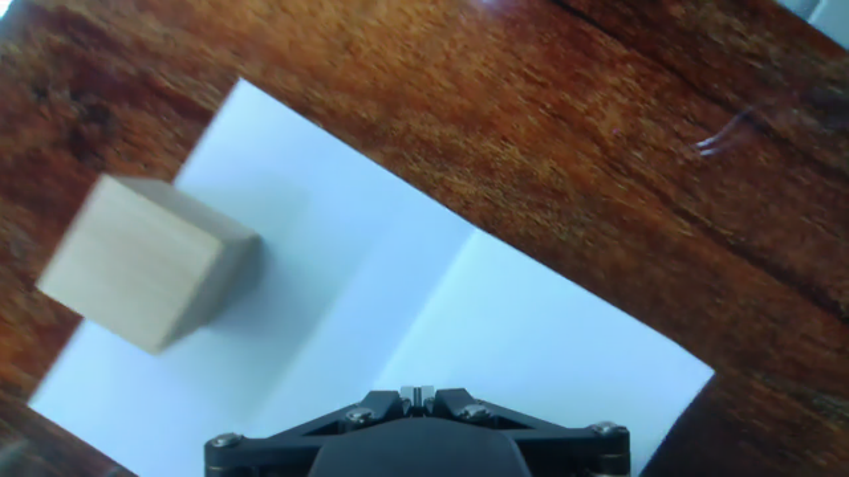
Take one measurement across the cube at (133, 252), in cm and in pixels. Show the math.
Actual size ≈ 7.9 cm
Edge pixels: (74, 219), (220, 303)
Size in the image = √((220 - 74)² + (303 - 219)²) = 168 px
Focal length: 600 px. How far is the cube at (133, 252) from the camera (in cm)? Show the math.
Depth = focal length × actual size / size in the image = 600 × 7.9 / 168 = 28.2 cm
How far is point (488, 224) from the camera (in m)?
0.324
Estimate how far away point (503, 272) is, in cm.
32.3
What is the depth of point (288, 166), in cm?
32.2
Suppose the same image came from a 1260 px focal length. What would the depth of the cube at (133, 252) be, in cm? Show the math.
Depth = focal length × actual size / size in the image = 1260 × 7.9 / 168 = 59.2 cm
